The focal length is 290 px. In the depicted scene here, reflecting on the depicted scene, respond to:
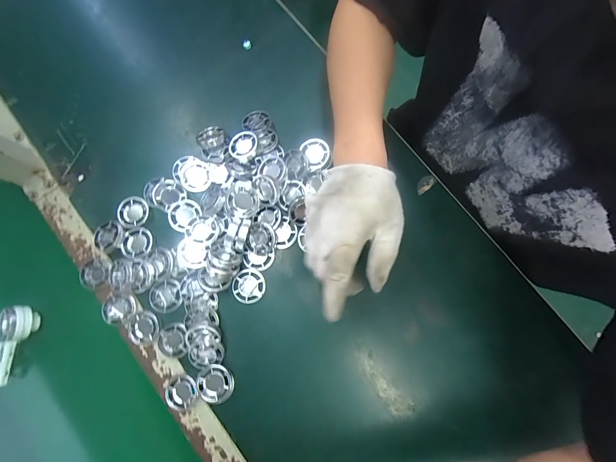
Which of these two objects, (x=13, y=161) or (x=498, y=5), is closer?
(x=498, y=5)

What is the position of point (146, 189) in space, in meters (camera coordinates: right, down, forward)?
(-0.204, -0.053, 0.373)

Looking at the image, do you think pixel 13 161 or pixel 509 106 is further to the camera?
pixel 13 161

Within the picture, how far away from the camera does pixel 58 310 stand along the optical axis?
15.55 inches

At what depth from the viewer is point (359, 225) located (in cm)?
25.7

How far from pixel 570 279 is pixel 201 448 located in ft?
1.473

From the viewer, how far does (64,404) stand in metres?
0.384

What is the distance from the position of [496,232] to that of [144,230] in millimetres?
464

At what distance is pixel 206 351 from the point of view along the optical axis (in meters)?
0.341

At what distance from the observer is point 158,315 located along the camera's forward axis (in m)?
0.355

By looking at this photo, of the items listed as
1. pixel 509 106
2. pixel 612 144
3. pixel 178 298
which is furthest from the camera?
pixel 178 298

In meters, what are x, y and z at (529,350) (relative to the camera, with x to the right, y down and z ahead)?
(0.239, 0.129, 0.319)

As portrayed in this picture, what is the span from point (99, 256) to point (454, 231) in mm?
452

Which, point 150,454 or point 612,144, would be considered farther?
point 150,454

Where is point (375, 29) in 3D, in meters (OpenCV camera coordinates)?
(0.078, -0.233, 0.341)

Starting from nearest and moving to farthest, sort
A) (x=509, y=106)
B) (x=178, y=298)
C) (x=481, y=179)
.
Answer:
(x=509, y=106)
(x=178, y=298)
(x=481, y=179)

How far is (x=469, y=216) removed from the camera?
367mm

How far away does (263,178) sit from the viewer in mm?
350

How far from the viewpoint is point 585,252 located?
0.908 feet

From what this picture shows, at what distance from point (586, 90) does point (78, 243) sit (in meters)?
0.547

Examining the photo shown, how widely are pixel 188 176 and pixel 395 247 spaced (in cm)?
26.6

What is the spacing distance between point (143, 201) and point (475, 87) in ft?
1.392

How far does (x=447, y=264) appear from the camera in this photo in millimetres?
374
